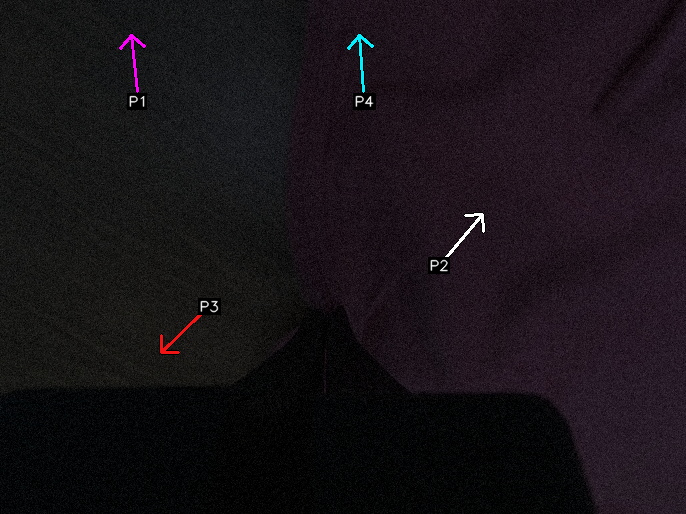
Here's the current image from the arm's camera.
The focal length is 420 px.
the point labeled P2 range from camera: 0.143 metres
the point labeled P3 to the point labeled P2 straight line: 0.146 metres
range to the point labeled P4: 0.119 metres
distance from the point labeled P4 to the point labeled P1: 0.068 metres
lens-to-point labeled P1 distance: 0.123 metres
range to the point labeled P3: 0.184 metres
